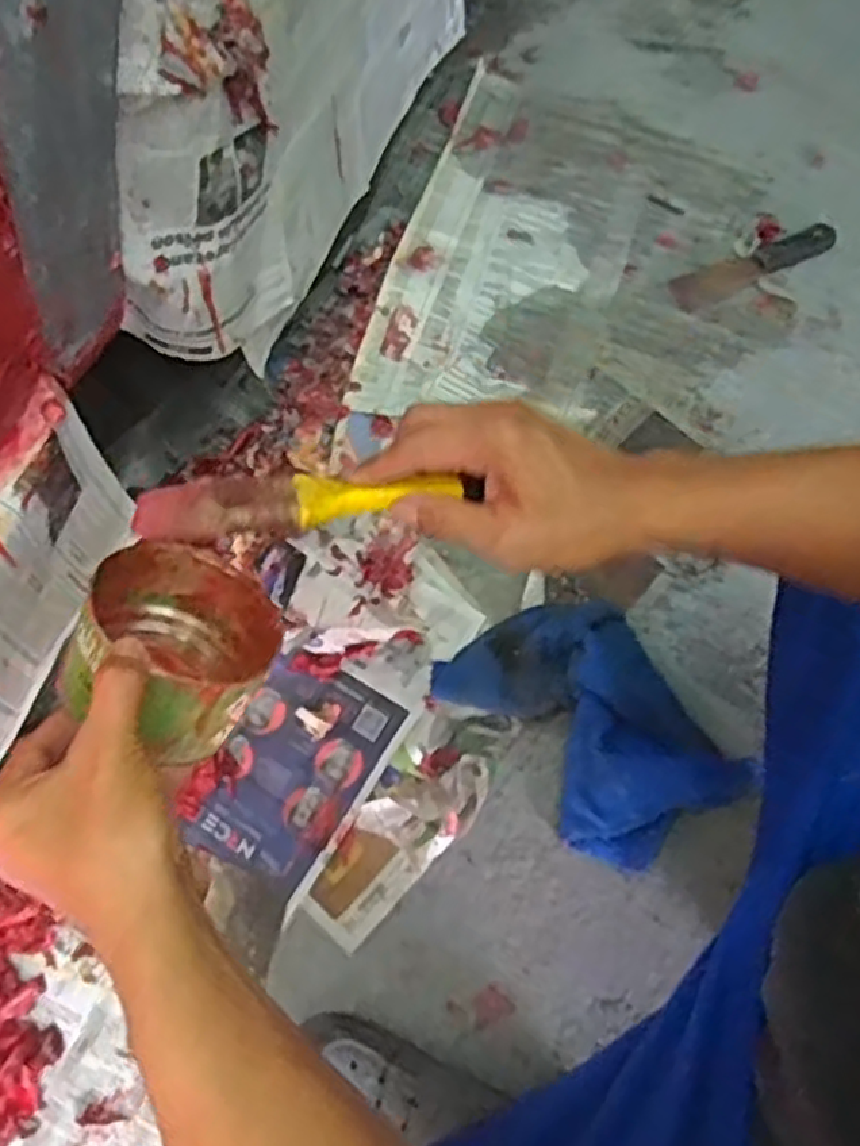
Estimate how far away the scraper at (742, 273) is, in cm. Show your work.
Edges: (674, 300), (836, 235)
Actual span ≈ 20.1 cm
Span in the image = √((836 - 674)² + (300 - 235)²) = 175 px
Focal length ≈ 900 px
Distance = focal length · actual span / span in the image = 900 · 20.1 / 175 = 103.4 cm
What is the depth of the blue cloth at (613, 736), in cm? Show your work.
Edges: (467, 644), (656, 856)
Actual span ≈ 25.7 cm
Span in the image = √((656 - 467)² + (856 - 644)²) = 284 px
Distance = focal length · actual span / span in the image = 900 · 25.7 / 284 = 81.4 cm
